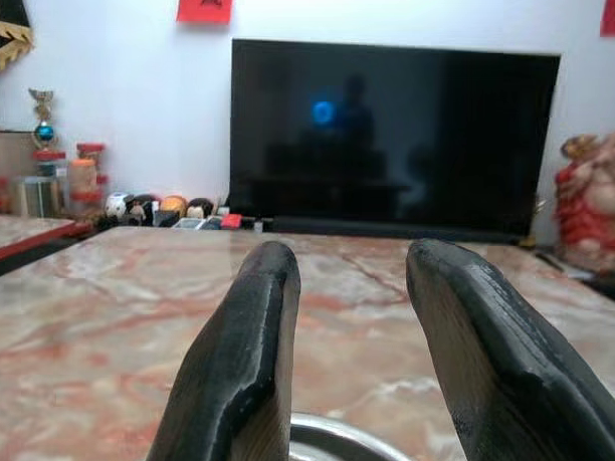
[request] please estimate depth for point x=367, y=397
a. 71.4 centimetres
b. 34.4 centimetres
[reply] b.
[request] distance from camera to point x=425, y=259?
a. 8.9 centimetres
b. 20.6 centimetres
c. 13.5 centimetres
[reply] a.
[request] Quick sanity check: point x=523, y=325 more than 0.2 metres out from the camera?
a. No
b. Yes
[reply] a.
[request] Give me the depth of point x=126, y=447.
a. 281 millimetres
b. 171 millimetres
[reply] a.
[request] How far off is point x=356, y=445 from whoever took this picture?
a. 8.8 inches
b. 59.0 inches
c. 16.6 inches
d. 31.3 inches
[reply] a.
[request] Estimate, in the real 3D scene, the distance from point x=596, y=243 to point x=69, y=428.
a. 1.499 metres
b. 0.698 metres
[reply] a.
